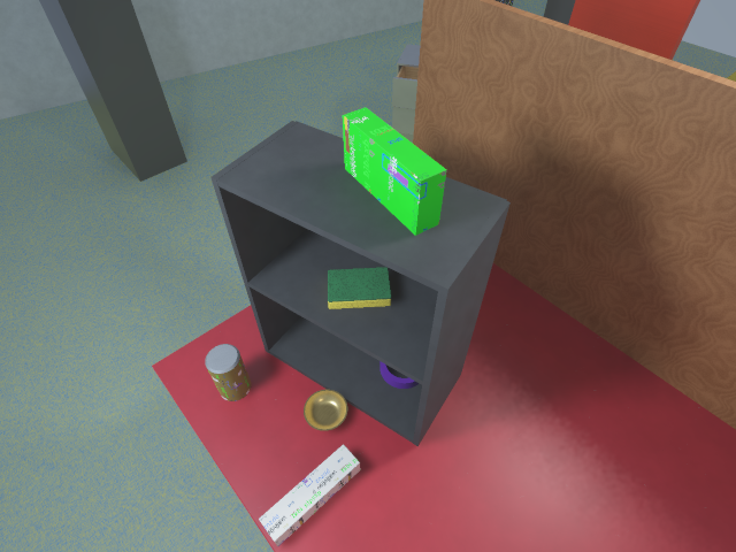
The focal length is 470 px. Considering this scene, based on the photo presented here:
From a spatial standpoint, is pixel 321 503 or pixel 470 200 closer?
pixel 470 200

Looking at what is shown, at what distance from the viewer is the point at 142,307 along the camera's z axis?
83.31 inches

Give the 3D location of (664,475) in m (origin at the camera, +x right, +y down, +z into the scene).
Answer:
(0.549, 0.370, 0.869)

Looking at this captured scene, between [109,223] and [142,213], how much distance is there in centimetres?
16.7

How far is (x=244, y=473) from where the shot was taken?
0.876m

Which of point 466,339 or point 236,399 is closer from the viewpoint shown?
point 466,339

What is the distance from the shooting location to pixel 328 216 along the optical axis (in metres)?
0.634

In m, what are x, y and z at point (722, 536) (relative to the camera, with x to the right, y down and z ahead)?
(0.607, 0.446, 0.802)

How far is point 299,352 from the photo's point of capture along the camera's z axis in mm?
1034

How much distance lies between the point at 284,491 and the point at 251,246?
1.472ft

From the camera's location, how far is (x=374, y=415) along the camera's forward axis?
3.072 feet

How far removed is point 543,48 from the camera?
2.723ft

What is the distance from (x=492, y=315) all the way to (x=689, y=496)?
49.4 centimetres

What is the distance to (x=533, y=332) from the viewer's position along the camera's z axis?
1080 mm

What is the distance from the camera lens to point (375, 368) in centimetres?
100.7

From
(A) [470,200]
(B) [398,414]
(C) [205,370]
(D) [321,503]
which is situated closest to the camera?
(A) [470,200]

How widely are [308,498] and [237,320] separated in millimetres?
459

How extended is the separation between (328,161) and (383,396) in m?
0.498

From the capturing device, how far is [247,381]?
37.90 inches

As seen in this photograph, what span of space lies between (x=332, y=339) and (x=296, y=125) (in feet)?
1.578

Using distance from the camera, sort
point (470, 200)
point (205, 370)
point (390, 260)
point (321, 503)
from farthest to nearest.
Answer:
point (205, 370) → point (321, 503) → point (470, 200) → point (390, 260)

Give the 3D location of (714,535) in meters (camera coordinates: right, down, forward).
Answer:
(0.594, 0.444, 0.803)
